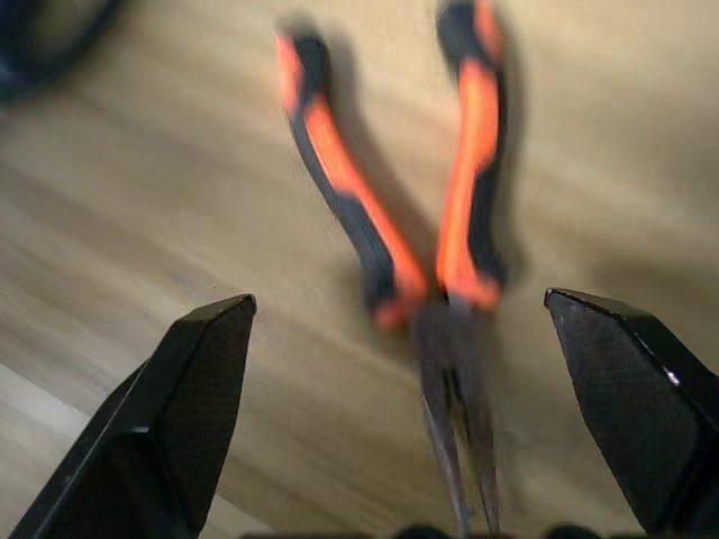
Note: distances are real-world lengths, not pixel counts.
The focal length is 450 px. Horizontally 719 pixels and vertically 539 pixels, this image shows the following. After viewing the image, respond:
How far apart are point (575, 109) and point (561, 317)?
75mm

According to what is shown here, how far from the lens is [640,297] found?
0.13 m

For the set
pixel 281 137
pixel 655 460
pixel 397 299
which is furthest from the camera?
pixel 281 137

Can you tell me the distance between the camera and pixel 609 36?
140 millimetres

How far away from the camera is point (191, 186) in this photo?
0.475 ft

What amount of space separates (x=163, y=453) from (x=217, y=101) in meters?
0.12

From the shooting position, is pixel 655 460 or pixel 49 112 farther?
pixel 49 112

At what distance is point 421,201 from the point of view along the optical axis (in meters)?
0.14

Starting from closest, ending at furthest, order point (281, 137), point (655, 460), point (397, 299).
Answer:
point (655, 460) → point (397, 299) → point (281, 137)

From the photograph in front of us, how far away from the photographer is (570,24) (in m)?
0.14

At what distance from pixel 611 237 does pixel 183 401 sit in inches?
4.95

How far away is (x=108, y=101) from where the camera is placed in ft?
0.49

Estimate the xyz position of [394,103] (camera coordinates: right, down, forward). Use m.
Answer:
(0.013, -0.053, 0.142)

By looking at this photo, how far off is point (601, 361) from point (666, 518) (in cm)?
2.6

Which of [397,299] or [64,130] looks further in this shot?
[64,130]

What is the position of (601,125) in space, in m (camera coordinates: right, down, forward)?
(0.077, -0.045, 0.137)

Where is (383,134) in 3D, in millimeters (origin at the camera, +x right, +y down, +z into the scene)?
(9, -43, 141)

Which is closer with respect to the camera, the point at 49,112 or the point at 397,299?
the point at 397,299

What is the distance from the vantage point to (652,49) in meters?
0.14

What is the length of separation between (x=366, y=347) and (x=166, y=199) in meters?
0.08

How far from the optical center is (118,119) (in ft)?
0.49

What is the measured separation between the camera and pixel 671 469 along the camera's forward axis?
6.5 cm

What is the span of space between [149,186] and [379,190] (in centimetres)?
7.6
